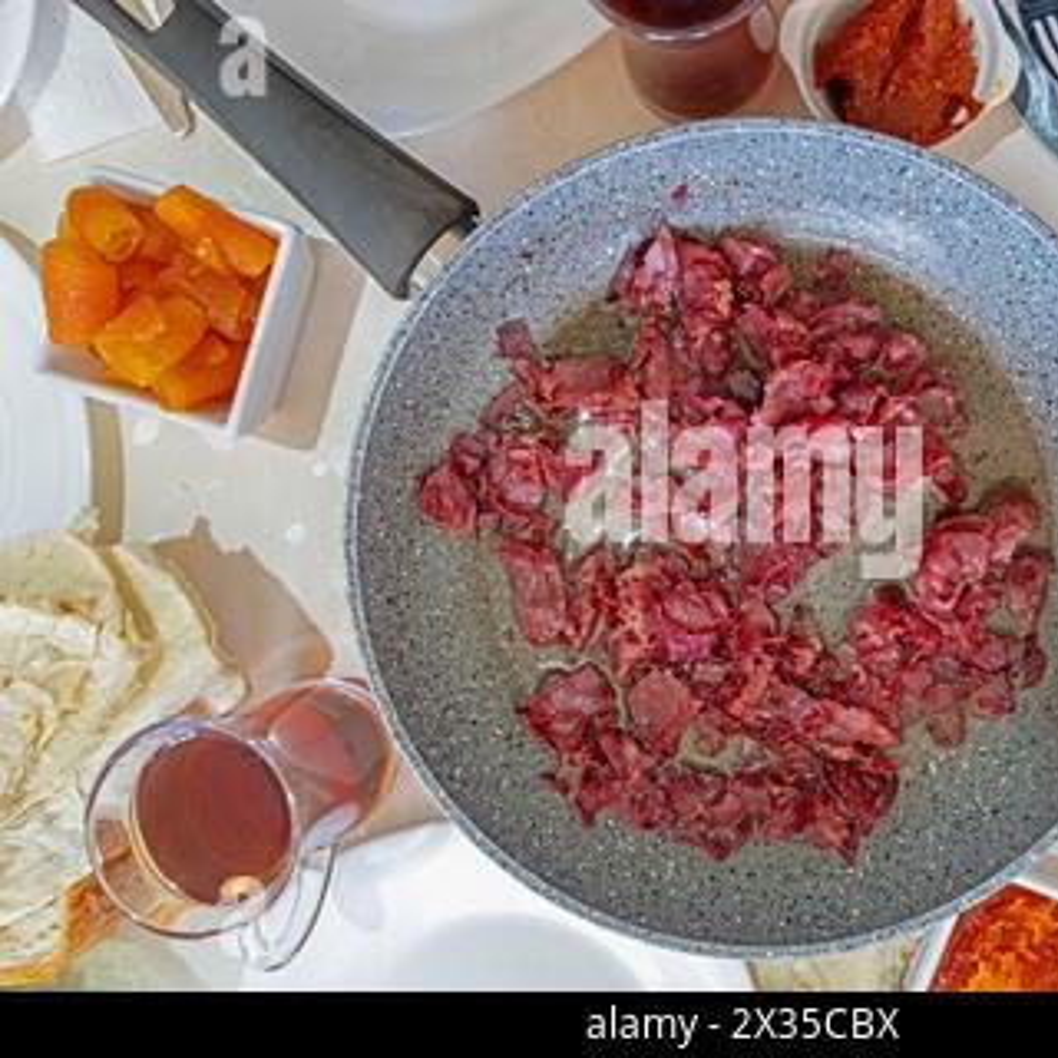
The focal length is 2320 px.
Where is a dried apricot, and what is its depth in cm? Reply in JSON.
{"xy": [216, 233], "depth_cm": 72.8}
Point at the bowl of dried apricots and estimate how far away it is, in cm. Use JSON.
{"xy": [173, 302], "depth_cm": 72.7}
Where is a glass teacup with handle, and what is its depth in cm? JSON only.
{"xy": [239, 818], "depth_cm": 72.6}
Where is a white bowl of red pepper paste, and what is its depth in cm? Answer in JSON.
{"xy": [1046, 947], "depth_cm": 76.2}
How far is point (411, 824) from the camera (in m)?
0.76
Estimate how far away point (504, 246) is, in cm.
72.5
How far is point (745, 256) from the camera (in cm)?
73.7
